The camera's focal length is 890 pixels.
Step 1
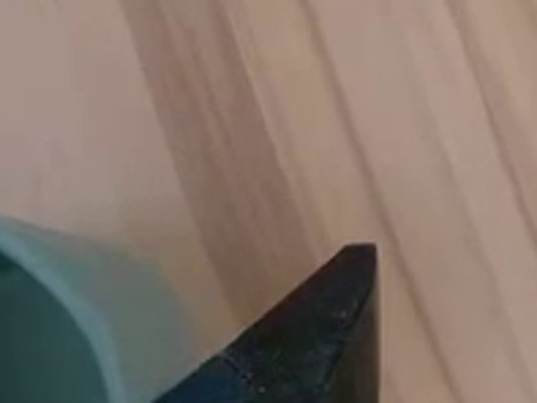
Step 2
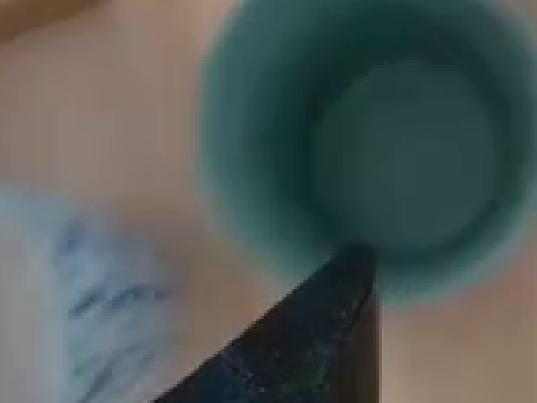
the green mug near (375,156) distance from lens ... 296 millimeters
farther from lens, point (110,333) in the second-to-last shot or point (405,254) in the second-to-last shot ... point (405,254) in the second-to-last shot
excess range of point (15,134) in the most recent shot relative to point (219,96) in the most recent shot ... 118 millimeters
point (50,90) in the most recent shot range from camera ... 332 millimeters
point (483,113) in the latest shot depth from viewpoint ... 287 millimeters
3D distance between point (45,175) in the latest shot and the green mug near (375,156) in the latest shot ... 119 millimeters
